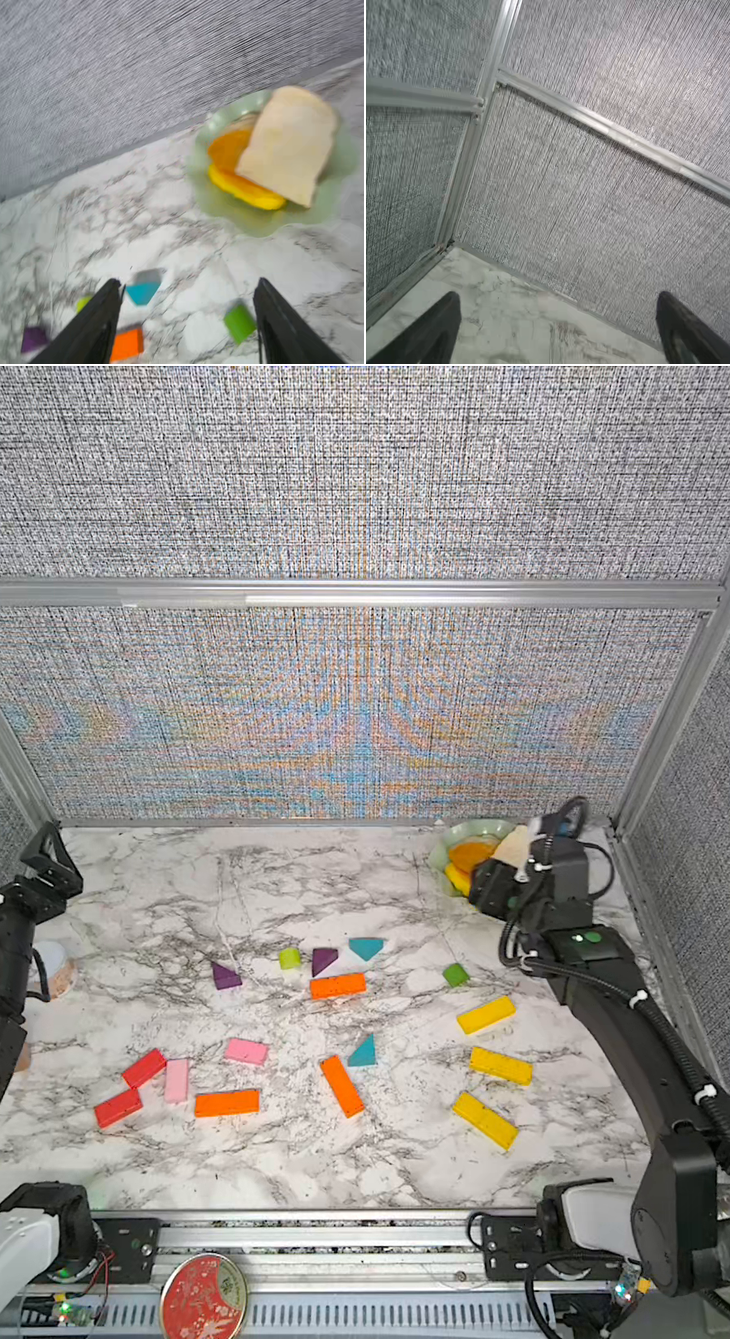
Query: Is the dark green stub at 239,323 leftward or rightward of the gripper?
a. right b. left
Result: a
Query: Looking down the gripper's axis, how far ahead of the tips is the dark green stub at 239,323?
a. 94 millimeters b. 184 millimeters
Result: a
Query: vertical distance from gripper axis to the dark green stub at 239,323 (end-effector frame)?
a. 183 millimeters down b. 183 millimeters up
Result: a
